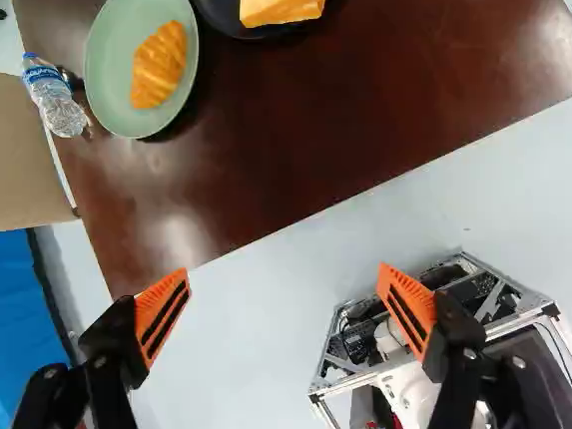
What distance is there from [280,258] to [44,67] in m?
0.947

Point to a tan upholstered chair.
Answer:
(4,153)

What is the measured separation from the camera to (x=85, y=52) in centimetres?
43.1

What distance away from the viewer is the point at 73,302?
1.727 metres

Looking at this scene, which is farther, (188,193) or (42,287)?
(42,287)

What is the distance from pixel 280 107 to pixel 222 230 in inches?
8.11

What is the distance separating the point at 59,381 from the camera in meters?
0.095

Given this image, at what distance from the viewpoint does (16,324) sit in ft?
4.713

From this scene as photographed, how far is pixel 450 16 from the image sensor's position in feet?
0.875

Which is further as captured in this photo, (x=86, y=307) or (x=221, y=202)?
(x=86, y=307)

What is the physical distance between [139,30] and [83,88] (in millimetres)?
175

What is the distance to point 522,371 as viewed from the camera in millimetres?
93

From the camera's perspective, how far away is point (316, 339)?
111.2cm

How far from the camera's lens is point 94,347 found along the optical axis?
3.99 inches

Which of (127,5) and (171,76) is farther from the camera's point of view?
(127,5)

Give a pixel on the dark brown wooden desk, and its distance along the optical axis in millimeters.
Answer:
(377,101), 299 millimeters

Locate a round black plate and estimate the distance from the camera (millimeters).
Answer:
(220, 7), 348 millimeters

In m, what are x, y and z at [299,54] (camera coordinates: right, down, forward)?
(0.018, -0.215, 0.325)

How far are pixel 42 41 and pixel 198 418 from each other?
1.858 meters

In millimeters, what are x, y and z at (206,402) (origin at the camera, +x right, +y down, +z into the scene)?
(-474, 1115, 1372)
